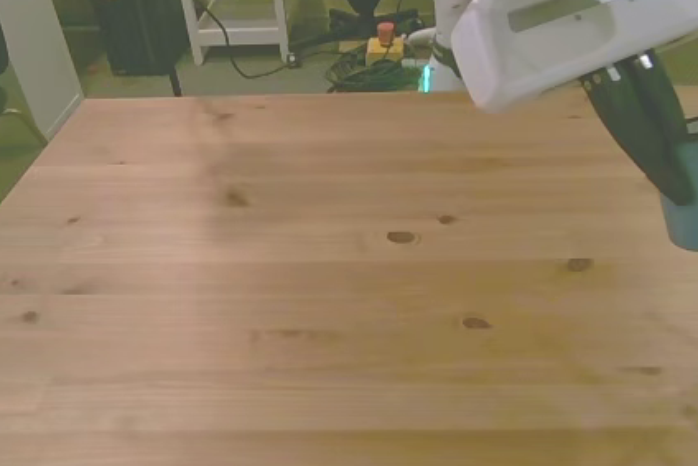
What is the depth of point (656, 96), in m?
0.424
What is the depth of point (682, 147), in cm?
41.6
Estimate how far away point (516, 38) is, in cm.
40.8
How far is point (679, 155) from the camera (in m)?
0.418
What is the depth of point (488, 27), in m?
0.400
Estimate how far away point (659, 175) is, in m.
0.421
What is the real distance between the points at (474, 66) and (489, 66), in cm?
1.6
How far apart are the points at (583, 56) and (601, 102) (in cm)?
3.8
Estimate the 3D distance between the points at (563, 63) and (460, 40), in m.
0.067
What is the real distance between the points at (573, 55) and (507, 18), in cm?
4.8
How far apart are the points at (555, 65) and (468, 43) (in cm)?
5.6
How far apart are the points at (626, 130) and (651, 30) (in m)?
0.069
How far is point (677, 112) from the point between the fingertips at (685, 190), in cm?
5.0
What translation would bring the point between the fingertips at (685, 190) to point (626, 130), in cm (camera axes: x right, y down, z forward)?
-3.6, -3.8, 0.5
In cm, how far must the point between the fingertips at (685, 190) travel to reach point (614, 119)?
6.3
